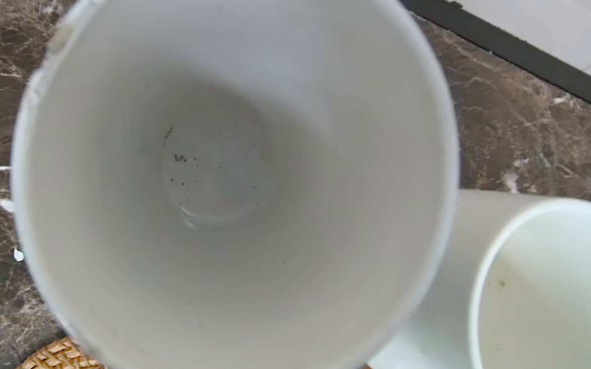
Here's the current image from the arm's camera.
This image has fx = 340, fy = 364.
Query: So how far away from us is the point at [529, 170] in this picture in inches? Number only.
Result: 10.3
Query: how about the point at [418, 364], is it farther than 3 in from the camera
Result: Yes.
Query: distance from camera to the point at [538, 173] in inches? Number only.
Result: 10.4
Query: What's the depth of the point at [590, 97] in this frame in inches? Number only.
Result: 11.7
